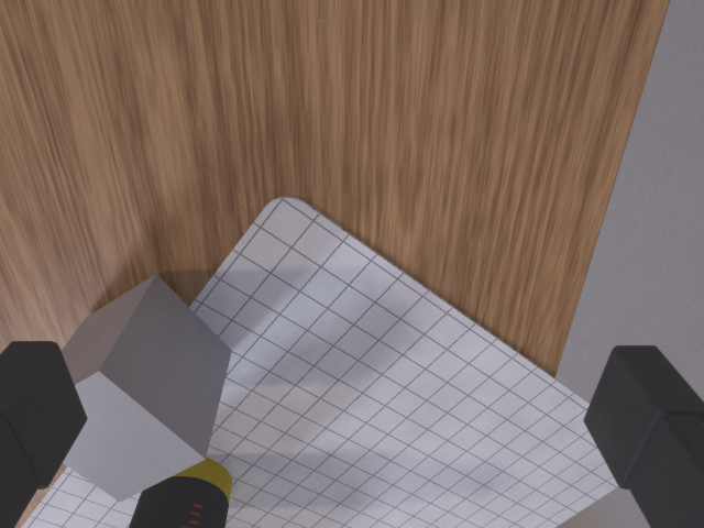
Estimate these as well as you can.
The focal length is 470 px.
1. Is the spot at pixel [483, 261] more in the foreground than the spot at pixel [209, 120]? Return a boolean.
false
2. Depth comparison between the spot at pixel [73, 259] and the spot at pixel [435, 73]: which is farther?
the spot at pixel [73, 259]
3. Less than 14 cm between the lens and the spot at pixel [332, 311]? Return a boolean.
false
